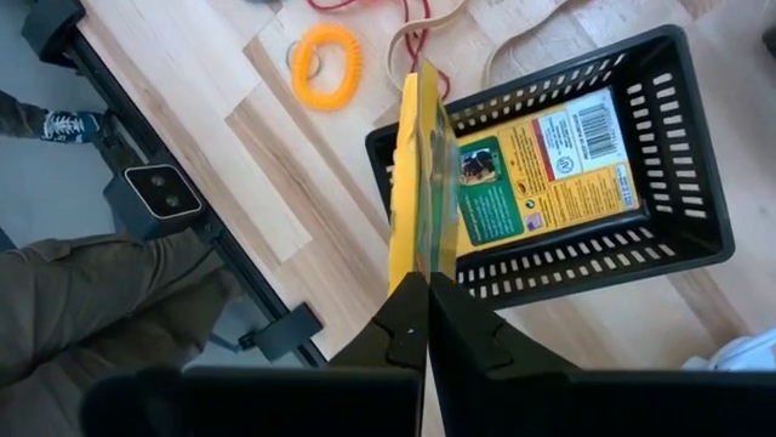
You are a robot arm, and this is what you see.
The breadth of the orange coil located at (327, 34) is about 1.9 in.
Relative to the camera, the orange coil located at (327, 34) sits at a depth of 10.1 in.
